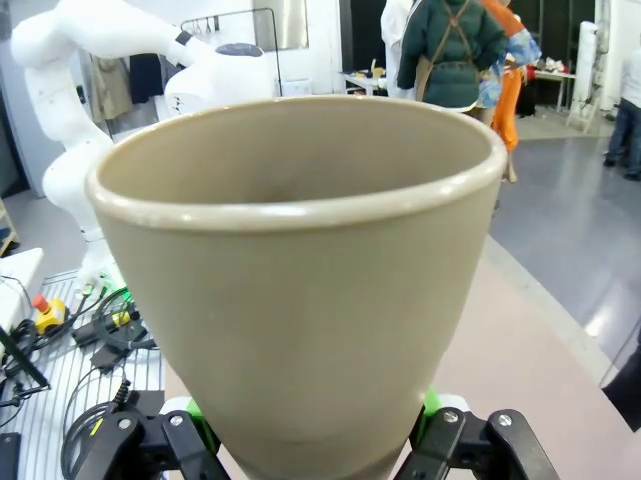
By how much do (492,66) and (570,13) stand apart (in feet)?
13.582

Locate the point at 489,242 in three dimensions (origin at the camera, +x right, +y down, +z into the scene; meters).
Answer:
(1.011, -0.062, 2.048)

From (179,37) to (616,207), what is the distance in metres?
3.212

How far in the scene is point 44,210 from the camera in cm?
296.8

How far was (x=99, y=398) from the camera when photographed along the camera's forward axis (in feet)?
1.963

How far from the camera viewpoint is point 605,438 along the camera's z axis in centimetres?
33.1

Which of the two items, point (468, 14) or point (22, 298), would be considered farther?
point (468, 14)

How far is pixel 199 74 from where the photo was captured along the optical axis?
0.443 m

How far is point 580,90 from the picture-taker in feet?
13.244

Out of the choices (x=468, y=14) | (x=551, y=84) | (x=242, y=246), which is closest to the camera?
(x=242, y=246)

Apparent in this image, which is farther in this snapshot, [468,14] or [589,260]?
[589,260]

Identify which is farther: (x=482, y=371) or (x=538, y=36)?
(x=538, y=36)

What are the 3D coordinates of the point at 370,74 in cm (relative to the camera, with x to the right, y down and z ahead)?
(42.5, -158.9, 295.4)

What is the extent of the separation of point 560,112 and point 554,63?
2.742 feet

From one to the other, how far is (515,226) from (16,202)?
5204 millimetres

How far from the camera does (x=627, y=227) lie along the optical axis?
81.33 inches

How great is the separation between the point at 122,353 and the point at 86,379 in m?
0.106

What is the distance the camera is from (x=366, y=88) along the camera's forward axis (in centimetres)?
272.0

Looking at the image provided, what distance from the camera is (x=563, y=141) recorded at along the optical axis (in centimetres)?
344.0

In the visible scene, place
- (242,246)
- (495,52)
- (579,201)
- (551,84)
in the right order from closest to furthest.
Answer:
(242,246) → (495,52) → (579,201) → (551,84)

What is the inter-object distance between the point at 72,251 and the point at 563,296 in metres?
3.261

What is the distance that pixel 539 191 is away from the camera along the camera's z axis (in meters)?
2.516

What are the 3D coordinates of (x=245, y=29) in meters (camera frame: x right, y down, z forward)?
(-0.806, -2.359, 3.276)
